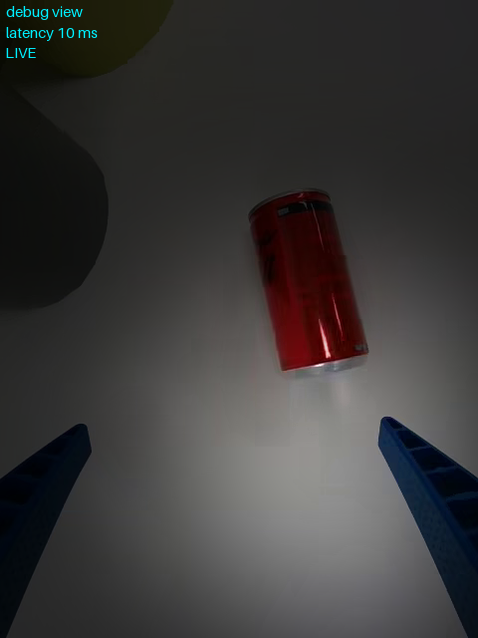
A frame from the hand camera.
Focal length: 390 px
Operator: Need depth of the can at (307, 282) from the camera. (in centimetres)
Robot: 22 cm
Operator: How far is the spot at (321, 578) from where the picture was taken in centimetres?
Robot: 25 cm
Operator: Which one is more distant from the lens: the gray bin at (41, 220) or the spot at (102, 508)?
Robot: the spot at (102, 508)
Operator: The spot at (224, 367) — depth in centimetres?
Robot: 28 cm
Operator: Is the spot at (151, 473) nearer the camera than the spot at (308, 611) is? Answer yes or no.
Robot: no
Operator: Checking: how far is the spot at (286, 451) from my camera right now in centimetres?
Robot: 26 cm
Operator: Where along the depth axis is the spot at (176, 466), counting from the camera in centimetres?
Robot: 29 cm
